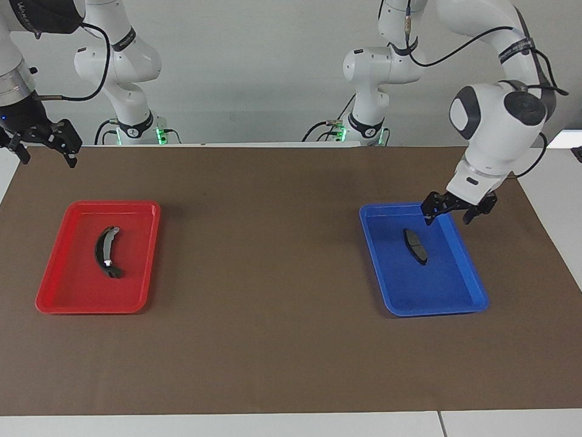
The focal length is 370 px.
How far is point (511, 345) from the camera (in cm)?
88.0
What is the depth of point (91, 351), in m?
0.853
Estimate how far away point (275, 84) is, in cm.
177.7
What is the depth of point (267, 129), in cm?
201.0
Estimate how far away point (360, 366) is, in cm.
84.4
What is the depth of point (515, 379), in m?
0.836
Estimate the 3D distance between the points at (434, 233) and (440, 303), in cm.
21.3
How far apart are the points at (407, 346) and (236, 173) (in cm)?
67.8
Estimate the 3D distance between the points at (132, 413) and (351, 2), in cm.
158.5
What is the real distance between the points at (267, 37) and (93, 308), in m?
1.292
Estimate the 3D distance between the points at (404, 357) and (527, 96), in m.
0.585
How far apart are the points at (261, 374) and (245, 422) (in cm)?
10.1
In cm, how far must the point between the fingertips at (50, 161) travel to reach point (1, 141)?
8.3
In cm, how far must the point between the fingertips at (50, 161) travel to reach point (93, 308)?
36.6
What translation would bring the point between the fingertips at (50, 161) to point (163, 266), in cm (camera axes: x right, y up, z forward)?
15.5, -23.5, 26.5
